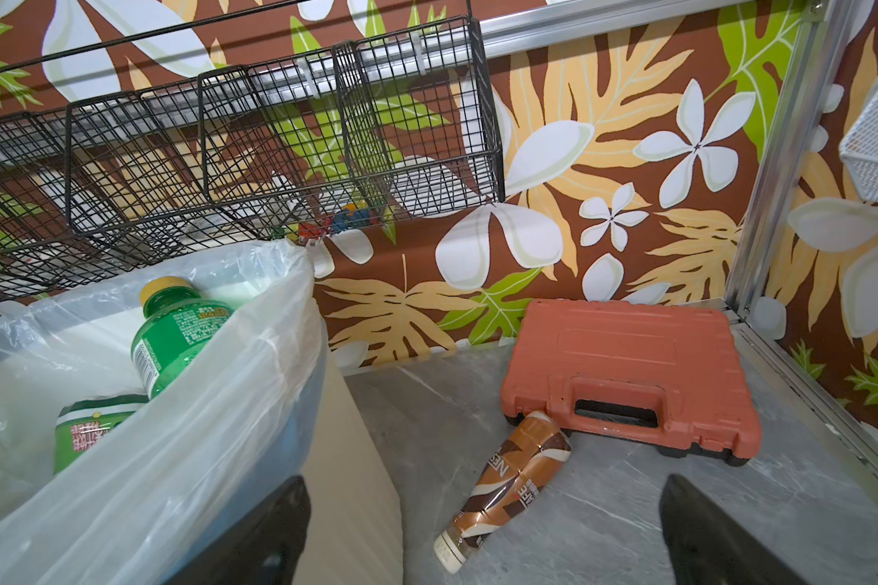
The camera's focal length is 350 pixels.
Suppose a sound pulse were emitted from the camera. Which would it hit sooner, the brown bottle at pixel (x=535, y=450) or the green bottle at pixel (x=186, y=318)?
the green bottle

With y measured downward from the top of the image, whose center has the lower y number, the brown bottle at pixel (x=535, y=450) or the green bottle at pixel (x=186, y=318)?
the green bottle

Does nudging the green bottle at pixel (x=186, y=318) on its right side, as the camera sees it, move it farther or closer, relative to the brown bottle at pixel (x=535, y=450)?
farther

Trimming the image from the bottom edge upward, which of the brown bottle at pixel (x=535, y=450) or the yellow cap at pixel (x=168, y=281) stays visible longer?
the yellow cap

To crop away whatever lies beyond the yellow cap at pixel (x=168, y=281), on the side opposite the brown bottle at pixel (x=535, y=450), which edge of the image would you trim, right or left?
left

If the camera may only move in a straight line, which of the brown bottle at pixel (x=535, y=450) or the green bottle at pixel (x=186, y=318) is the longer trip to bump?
the brown bottle

